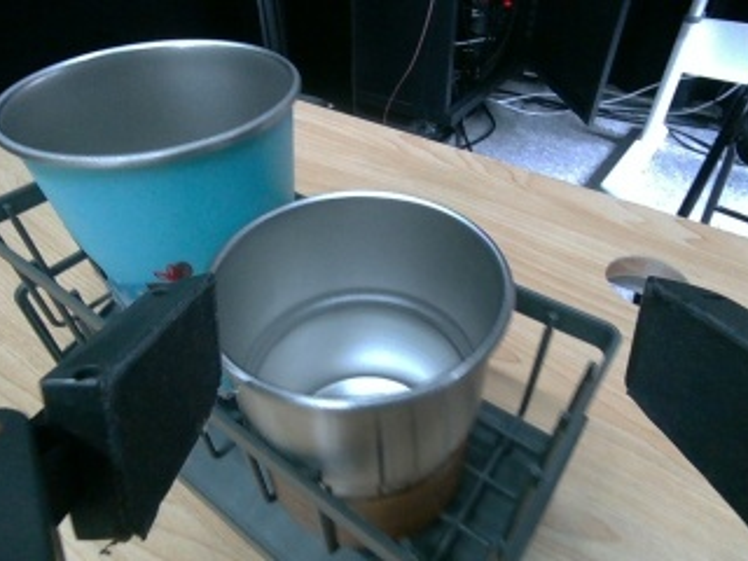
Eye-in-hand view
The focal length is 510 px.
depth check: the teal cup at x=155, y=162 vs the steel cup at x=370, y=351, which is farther The steel cup
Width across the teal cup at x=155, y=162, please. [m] Roughly 0.083 m
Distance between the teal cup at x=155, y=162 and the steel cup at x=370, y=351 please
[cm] Roughly 9.9 cm
